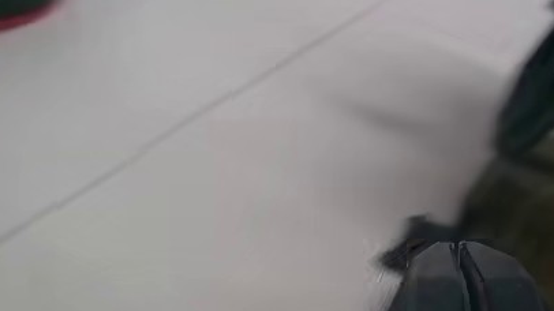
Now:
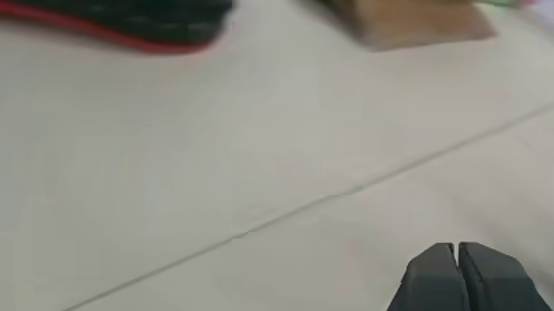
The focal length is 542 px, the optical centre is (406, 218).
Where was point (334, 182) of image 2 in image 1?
[204, 100]
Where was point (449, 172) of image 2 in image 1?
[328, 58]
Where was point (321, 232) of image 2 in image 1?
[194, 150]
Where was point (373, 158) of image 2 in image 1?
[244, 68]
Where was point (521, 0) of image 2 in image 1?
out of view
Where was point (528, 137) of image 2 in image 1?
[416, 1]
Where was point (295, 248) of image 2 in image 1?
[169, 172]
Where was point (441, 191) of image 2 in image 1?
[320, 78]
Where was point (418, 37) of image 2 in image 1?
out of view
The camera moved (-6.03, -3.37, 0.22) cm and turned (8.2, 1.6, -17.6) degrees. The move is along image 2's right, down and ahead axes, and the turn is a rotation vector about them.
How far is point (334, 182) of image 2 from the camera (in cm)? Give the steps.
Match in image 1: (204, 100)
Lens distortion: small
Without the rotation = (204, 100) rotated by (-8.2, -1.6, 17.6) degrees = (226, 121)
Shift in x = 226 - 334 = -108 px
Pixels from centre = 226 - 406 = -180 px
Depth = (focal length × move right - pixels from centre × move ahead) / shift = (542 × (-6.03) - (-180) × 0.22) / (-108) = (-3268.26 - (-39.6)) / (-108) = -3228.66 / (-108) = 29.9 cm
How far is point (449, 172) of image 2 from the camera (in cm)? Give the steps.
Match in image 1: (328, 58)
Lens distortion: small
Without the rotation = (328, 58) rotated by (-8.2, -1.6, 17.6) degrees = (355, 120)
Shift in x = 355 - 449 = -94 px
Pixels from centre = 355 - 406 = -51 px
Depth = (focal length × move right - pixels from centre × move ahead) / shift = (542 × (-6.03) - (-51) × 0.22) / (-94) = (-3268.26 - (-11.22)) / (-94) = -3257.04 / (-94) = 34.6 cm
